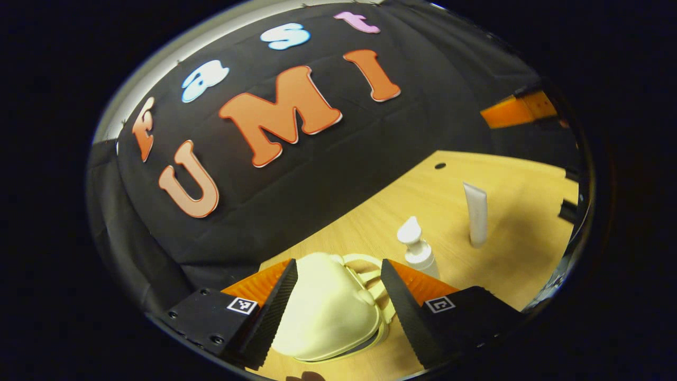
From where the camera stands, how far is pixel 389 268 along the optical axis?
11.8cm

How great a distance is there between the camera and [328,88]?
50.6 cm

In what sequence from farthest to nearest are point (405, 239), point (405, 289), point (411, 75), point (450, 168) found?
point (450, 168) → point (411, 75) → point (405, 239) → point (405, 289)

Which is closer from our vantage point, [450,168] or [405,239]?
[405,239]

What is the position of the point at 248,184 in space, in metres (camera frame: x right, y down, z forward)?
(-0.360, -0.042, 0.617)

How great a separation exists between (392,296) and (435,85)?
2.617ft

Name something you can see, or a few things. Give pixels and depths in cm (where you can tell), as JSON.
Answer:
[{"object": "white pump bottle", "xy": [418, 248], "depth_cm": 22.3}, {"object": "wooden table", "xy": [508, 175]}, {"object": "cream suitcase", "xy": [322, 311]}, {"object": "white tube", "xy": [476, 214]}]

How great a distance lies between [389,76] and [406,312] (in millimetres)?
728

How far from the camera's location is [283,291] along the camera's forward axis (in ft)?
0.308

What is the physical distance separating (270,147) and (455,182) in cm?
71.0

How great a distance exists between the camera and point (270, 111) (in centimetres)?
52.1

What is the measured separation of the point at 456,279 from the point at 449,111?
71.5 centimetres

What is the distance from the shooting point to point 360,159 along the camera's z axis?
25.11 inches

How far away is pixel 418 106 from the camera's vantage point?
0.533 metres

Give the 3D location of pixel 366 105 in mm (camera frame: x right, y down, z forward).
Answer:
(109, -373, 543)

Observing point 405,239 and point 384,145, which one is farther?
point 384,145

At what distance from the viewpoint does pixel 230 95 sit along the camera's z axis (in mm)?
454

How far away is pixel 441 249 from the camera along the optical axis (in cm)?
33.9
